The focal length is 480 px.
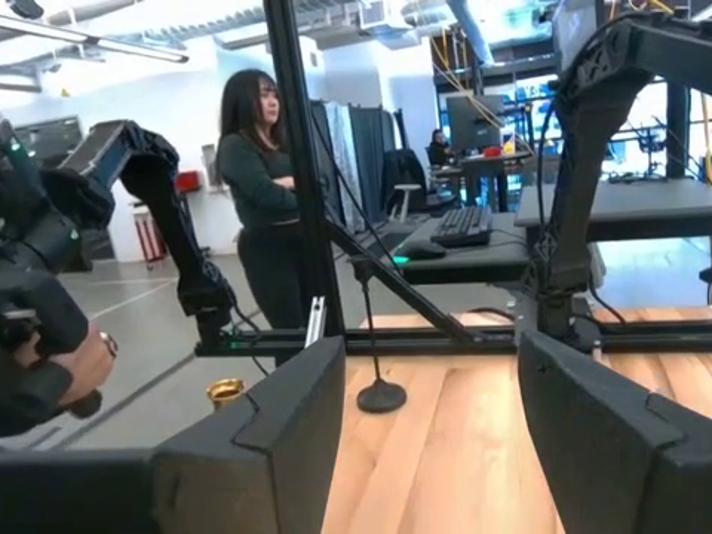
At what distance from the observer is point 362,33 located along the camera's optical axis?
5.017 meters

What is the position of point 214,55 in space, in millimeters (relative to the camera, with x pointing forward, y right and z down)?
(5184, -1483, -2233)

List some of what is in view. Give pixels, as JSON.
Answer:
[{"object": "person", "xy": [269, 177]}]

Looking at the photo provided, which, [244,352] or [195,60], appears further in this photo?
[195,60]

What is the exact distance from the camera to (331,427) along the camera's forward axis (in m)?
0.088

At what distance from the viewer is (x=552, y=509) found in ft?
1.358

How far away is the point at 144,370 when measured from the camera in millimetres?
2938

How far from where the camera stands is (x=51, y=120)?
5295 mm

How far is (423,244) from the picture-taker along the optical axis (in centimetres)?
110.7

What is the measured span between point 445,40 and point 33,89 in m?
4.321

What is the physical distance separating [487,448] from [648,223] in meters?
0.643

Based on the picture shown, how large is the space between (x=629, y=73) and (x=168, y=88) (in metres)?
5.556

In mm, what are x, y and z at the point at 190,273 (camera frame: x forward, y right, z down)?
(802, -267, 11)

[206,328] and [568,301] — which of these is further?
[206,328]

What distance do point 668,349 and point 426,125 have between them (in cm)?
478.8

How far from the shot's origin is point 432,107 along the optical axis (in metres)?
5.079

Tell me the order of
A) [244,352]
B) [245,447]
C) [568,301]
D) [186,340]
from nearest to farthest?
[245,447] < [568,301] < [244,352] < [186,340]

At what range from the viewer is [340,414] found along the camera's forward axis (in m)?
0.095
